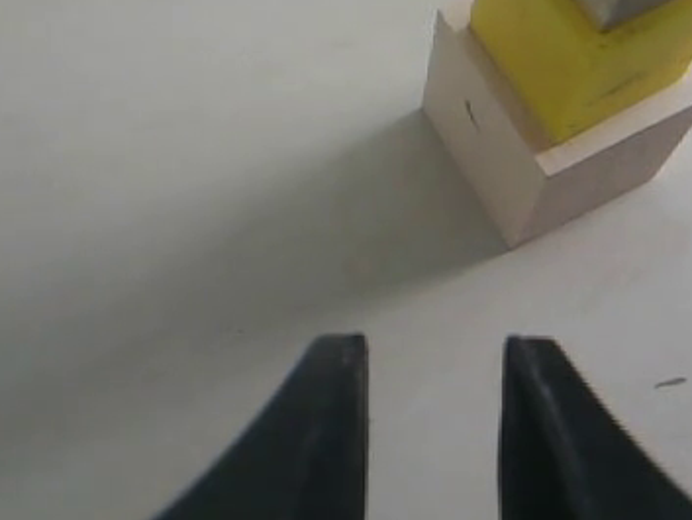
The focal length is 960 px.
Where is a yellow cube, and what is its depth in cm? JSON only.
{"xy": [577, 75], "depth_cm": 31.2}
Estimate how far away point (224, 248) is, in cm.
40.7
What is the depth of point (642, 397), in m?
0.392
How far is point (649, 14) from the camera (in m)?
0.305
